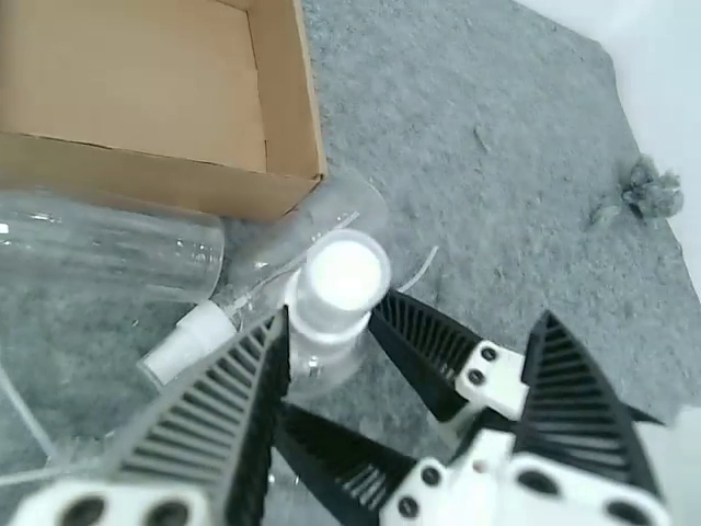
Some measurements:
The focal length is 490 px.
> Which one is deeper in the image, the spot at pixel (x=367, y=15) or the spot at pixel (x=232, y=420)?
The spot at pixel (x=367, y=15)
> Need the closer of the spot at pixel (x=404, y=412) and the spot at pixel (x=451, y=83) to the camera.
The spot at pixel (x=404, y=412)
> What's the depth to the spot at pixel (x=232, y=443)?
8.8cm
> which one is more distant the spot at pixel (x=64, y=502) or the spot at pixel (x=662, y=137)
The spot at pixel (x=662, y=137)
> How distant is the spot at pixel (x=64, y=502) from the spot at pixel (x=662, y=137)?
77.8cm
